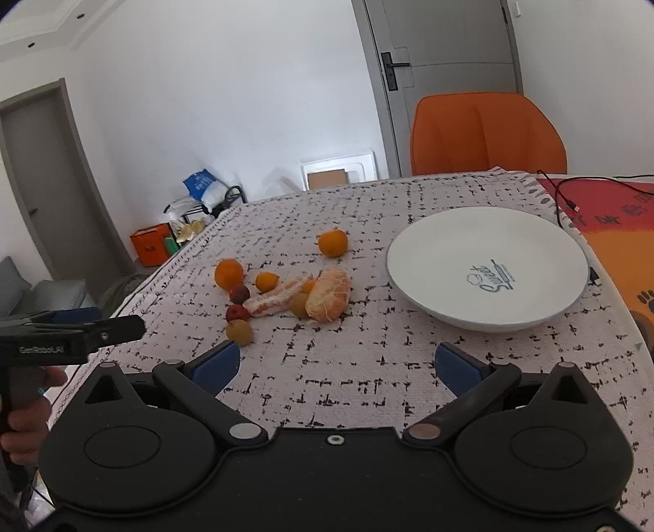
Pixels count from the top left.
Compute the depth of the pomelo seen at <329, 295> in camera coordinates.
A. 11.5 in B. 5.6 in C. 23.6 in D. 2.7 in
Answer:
A. 11.5 in
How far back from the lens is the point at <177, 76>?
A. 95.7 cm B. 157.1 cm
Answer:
B. 157.1 cm
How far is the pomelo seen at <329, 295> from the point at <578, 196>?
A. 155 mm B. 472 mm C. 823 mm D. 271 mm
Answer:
B. 472 mm
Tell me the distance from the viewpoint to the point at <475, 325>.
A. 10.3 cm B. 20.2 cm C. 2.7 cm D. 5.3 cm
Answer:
B. 20.2 cm
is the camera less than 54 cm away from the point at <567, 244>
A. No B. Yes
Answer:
B. Yes
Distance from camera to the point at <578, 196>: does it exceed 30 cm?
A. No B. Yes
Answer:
B. Yes
